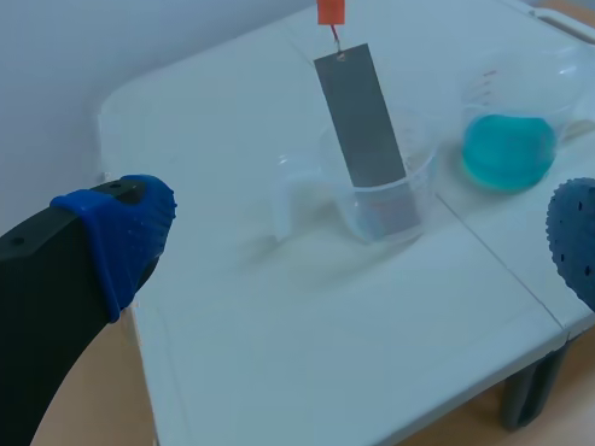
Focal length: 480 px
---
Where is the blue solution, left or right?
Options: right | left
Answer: right
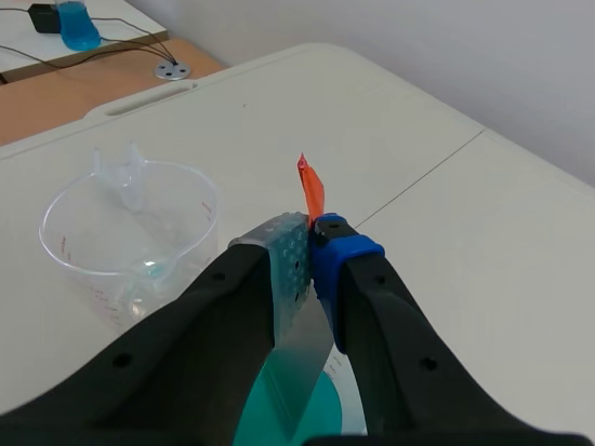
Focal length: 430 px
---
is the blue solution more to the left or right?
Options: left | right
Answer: left
